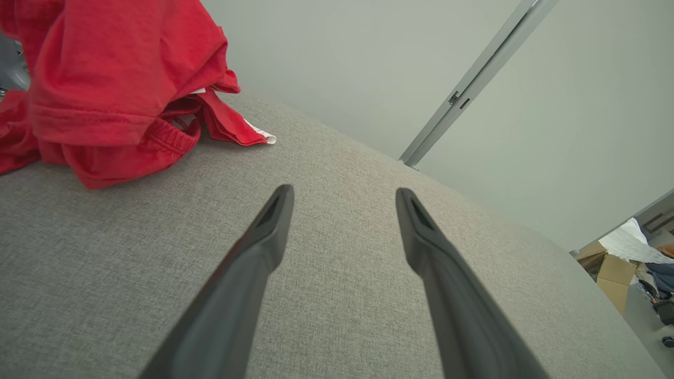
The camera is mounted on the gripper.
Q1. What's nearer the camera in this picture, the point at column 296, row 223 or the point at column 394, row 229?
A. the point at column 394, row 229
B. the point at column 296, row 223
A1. B

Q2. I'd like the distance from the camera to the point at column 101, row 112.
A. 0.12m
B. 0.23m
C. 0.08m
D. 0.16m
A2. A

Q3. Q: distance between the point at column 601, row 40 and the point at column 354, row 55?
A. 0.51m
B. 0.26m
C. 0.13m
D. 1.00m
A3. A

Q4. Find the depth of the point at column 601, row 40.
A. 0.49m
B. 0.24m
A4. A

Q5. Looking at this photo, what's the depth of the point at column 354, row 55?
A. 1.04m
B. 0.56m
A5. B

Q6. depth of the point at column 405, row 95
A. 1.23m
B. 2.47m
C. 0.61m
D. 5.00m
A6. C

